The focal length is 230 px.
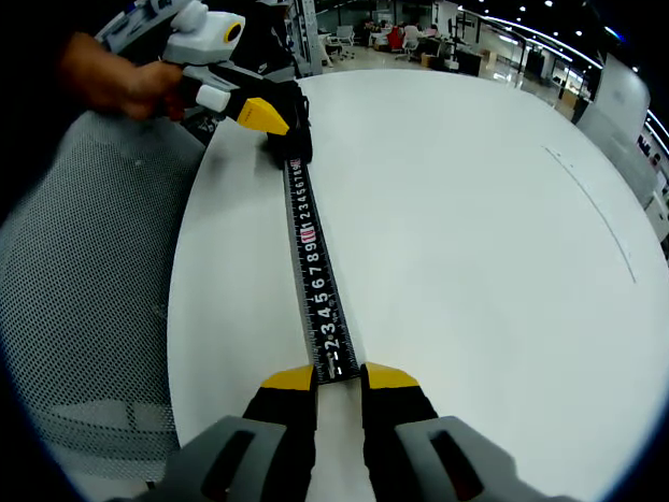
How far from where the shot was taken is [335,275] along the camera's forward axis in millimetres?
160

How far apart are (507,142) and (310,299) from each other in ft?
1.196

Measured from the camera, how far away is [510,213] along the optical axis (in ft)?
0.576

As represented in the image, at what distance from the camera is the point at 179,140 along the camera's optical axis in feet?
0.864

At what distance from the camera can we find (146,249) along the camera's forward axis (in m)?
0.182

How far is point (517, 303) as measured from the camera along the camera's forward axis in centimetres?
13.0

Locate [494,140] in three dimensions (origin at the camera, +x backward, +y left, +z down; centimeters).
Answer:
(-25.0, -23.8, -17.0)

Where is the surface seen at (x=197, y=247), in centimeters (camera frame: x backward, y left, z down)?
(-19.0, 13.2, -0.4)

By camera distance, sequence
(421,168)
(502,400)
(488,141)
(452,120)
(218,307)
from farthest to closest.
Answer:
(452,120) → (488,141) → (421,168) → (218,307) → (502,400)

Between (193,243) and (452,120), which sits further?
(452,120)

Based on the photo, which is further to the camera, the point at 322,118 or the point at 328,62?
the point at 328,62

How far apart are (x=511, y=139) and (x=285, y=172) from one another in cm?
35.7

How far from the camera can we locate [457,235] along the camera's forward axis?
168mm

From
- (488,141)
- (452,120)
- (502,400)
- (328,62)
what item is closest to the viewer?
(502,400)

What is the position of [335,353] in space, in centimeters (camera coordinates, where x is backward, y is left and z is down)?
(-11.7, 0.0, 5.7)

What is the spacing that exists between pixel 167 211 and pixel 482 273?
33.8 cm

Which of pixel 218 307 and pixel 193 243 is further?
pixel 193 243

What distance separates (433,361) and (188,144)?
16.43 inches

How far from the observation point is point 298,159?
0.726 ft

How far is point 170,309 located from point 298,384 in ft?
0.495

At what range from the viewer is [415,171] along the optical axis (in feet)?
0.700

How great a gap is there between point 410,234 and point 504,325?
10.3 centimetres

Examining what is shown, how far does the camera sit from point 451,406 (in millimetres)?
103
